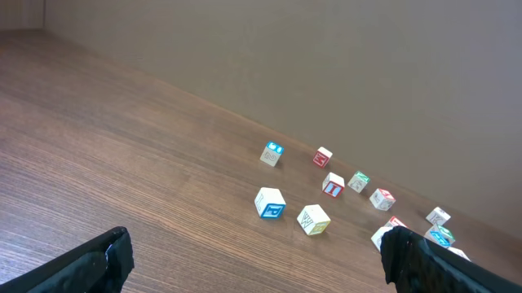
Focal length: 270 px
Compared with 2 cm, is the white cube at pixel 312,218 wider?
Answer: yep
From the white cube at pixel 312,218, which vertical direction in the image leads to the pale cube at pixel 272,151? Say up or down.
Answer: up
